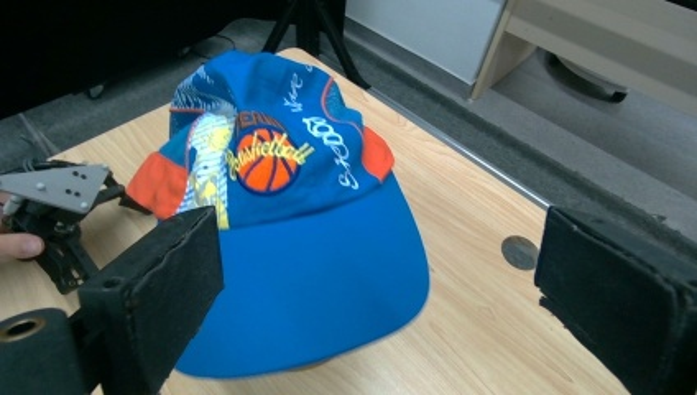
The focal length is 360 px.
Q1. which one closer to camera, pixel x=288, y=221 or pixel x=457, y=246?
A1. Pixel x=288, y=221, by the look of it.

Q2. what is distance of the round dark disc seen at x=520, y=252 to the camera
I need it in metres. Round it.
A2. It's 0.5 meters away.

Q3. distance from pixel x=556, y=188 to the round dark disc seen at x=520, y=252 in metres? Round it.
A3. About 1.0 meters.

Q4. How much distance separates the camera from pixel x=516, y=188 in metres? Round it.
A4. It's about 1.3 meters away.

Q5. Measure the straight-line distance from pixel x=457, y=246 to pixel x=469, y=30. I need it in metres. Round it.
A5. 1.2 meters or so.

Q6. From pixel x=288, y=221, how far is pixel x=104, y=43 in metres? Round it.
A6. It's about 1.6 meters.

